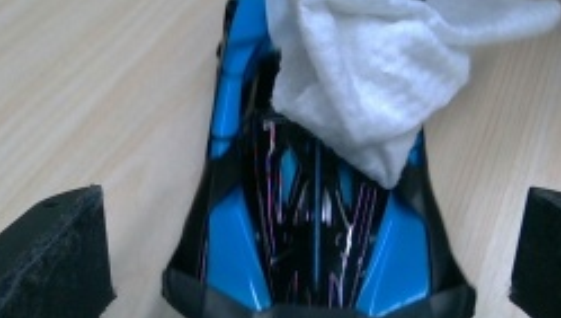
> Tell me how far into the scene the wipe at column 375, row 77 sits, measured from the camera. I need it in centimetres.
12 cm
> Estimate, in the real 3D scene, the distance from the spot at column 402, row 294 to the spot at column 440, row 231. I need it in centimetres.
2 cm
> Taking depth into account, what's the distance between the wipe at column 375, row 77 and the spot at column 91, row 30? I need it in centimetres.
14 cm
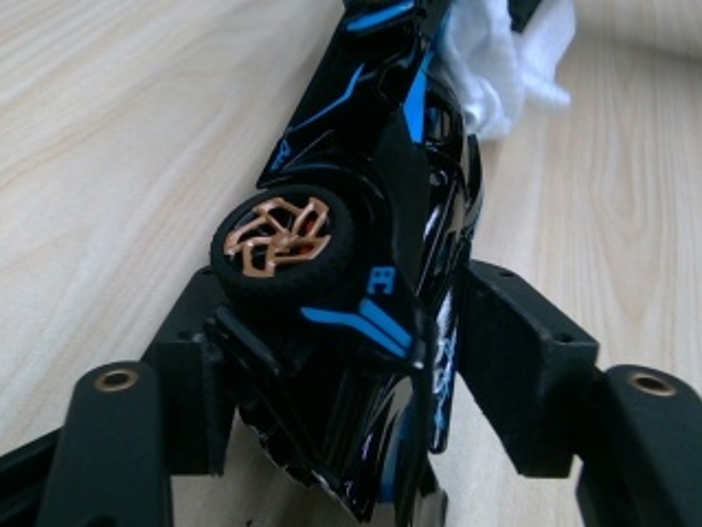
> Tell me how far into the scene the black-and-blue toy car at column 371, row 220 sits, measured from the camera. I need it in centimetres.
8 cm
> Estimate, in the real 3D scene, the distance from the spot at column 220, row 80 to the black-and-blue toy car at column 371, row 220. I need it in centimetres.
13 cm
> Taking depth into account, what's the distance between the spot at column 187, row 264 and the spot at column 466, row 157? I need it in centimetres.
8 cm
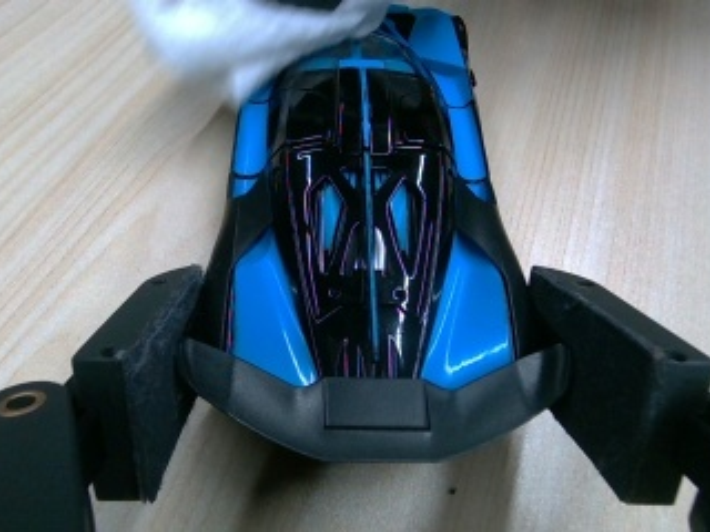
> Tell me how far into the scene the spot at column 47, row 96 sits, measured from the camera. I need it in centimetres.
15 cm
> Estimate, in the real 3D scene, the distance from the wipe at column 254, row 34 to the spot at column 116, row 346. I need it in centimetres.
8 cm
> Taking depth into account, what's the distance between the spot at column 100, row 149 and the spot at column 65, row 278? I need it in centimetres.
5 cm
